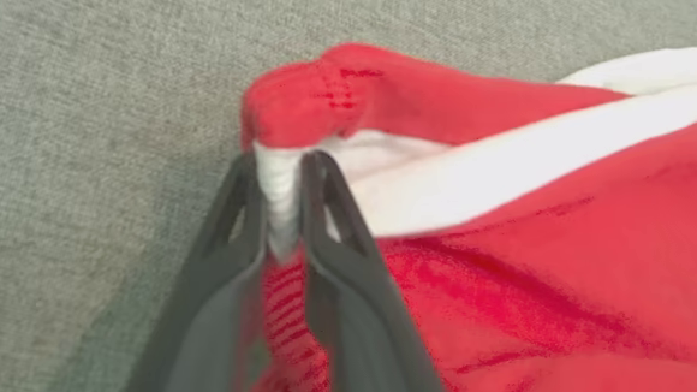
Give the depth of the surface at (x=591, y=49) relative to the camera.
21.1 cm
Give the depth of the surface at (x=418, y=23) relative to the camera.
16.7 cm
Give the depth of the surface at (x=123, y=161) relative to the camera.
11.1 cm
Give the depth of the surface at (x=28, y=278) relative to the camera.
9.7 cm
